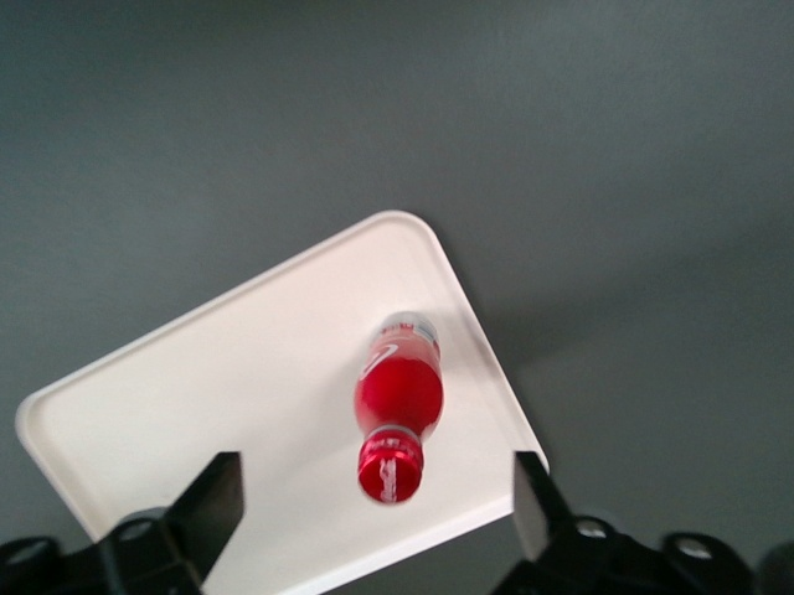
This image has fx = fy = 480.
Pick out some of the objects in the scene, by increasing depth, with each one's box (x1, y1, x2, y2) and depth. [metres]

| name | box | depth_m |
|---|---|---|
| red plastic bottle | [355, 312, 443, 503] | 0.245 |
| white tray | [17, 211, 543, 595] | 0.380 |

